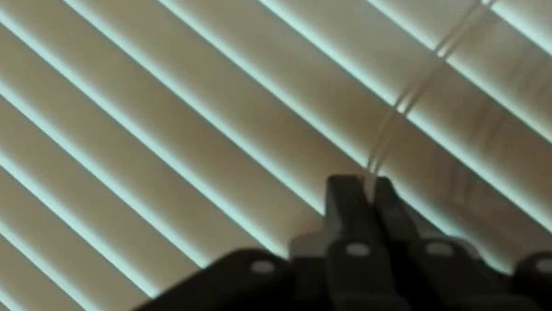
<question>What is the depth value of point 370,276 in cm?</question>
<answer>Roughly 12.0 centimetres</answer>
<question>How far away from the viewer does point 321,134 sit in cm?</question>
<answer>Roughly 20.7 centimetres</answer>
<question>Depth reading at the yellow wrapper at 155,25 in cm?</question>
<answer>Not in view</answer>
